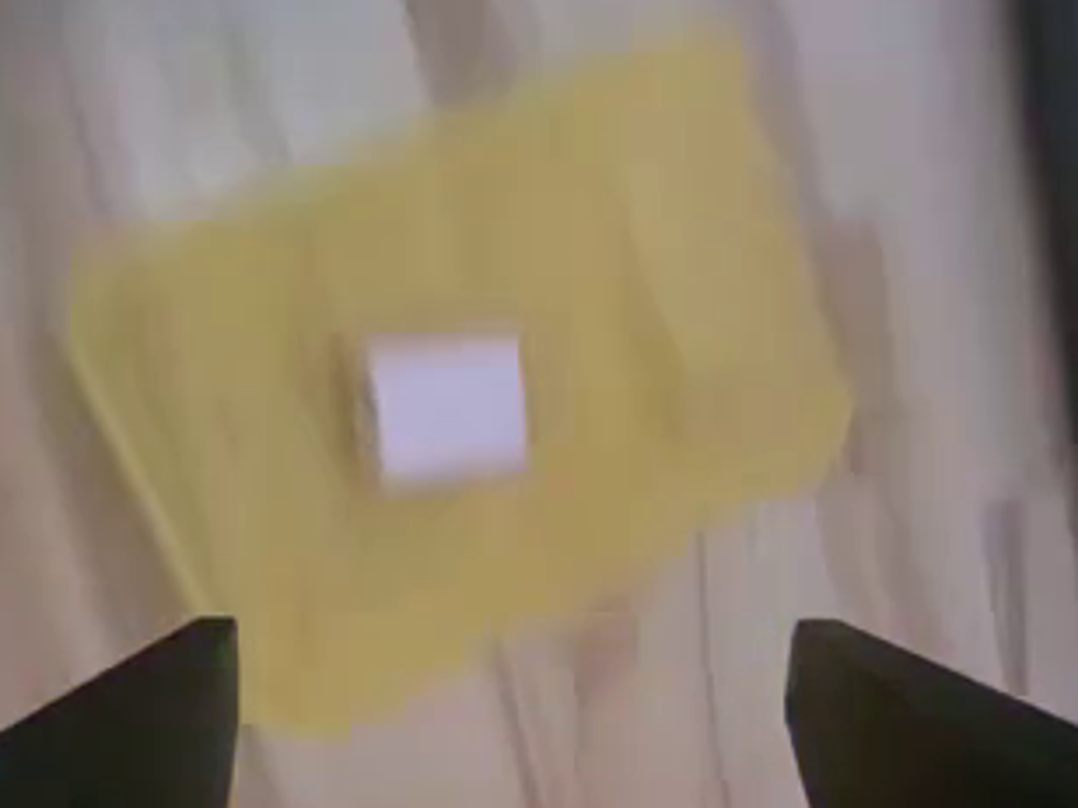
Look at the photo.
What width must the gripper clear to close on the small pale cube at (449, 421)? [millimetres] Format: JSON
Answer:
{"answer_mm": 44}
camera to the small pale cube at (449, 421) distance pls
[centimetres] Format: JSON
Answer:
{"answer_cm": 31.7}
